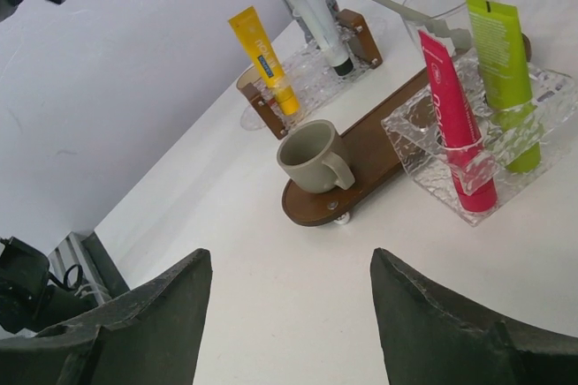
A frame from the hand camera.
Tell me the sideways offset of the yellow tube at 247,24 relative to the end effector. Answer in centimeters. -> Left by 6.2 cm
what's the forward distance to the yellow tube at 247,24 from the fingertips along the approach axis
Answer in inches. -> 16.9 in
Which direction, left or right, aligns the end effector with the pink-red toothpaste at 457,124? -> Right
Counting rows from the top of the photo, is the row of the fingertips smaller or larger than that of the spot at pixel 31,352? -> Smaller
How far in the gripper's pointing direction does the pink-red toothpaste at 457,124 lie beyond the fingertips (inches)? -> 5.0 in
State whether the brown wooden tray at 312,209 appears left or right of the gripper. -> Right
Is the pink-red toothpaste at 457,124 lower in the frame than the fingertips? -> No
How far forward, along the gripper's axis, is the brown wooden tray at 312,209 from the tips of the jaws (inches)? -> 6.6 in
